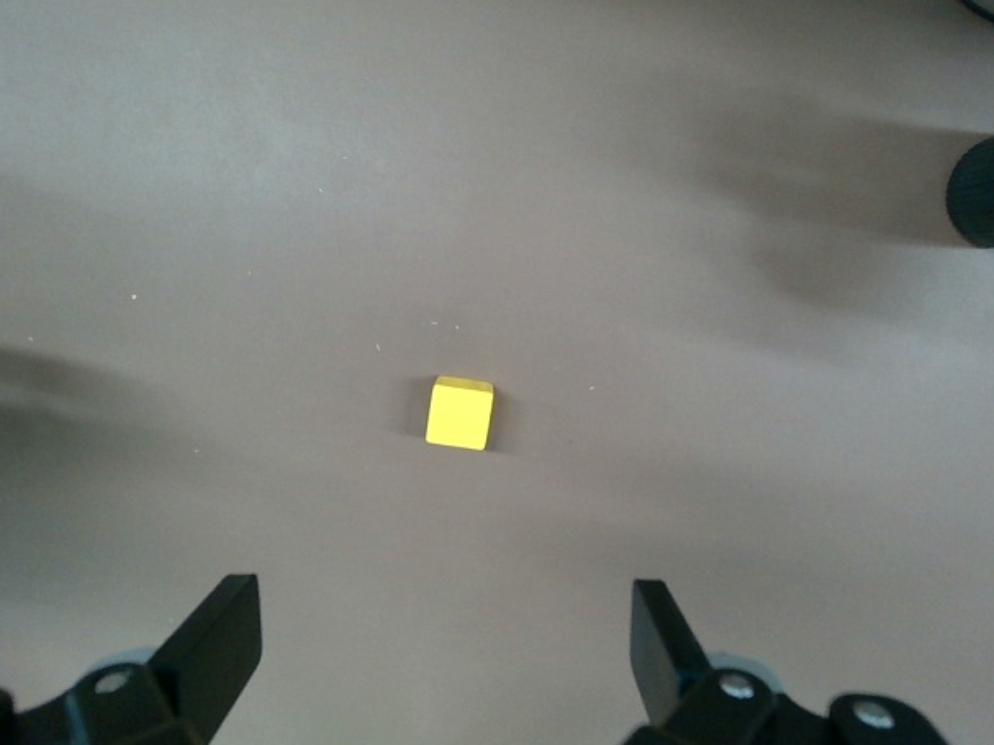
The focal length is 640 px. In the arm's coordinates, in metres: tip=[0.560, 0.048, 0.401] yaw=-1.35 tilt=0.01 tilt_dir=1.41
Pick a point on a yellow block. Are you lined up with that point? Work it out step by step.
Yellow block: pixel (462, 401)
Spot straight below the gripper: (481, 386)
Gap right in the image ≈ -0.015 m
Gap up in the image ≈ -0.011 m
Image right, in the arm's axes = (cos(yaw), sin(yaw)) = (cos(-1.35), sin(-1.35)) = (0.219, -0.976)
Image up, in the arm's axes = (-sin(yaw), cos(yaw)) = (0.976, 0.219)
Move = gap right × image right + gap up × image up = -0.015 × (0.219, -0.976) + (-0.011) × (0.976, 0.219) = (-0.014, 0.012) m
Target = tip + move = (0.560, 0.048) + (-0.014, 0.012) = (0.546, 0.060) m
Length of the move = √((-0.014)² + 0.012²) = 0.018 m
Lined up (within 0.02 m)? 0.018 < 0.02, so yes
